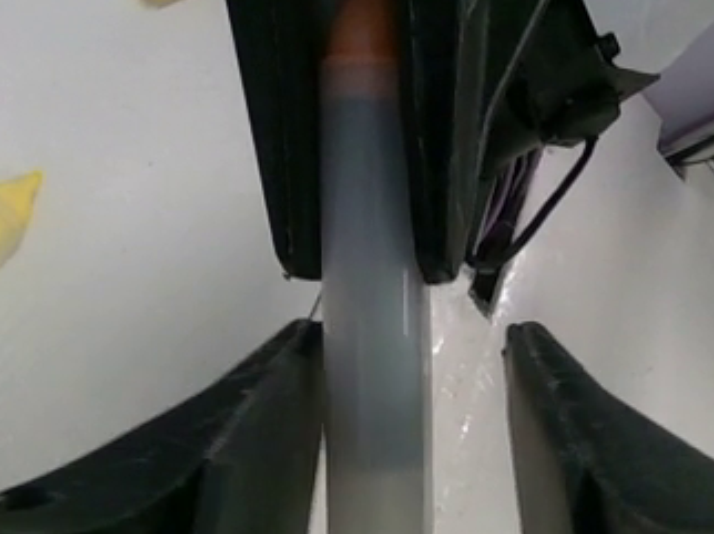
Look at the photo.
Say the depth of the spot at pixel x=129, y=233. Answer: Around 39.1 cm.
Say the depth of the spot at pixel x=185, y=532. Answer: Around 7.4 cm.
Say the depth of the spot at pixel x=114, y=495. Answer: Around 7.7 cm.
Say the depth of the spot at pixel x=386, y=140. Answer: Around 11.9 cm.
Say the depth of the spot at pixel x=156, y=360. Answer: Around 37.6 cm.
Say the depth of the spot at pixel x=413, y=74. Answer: Around 11.3 cm.
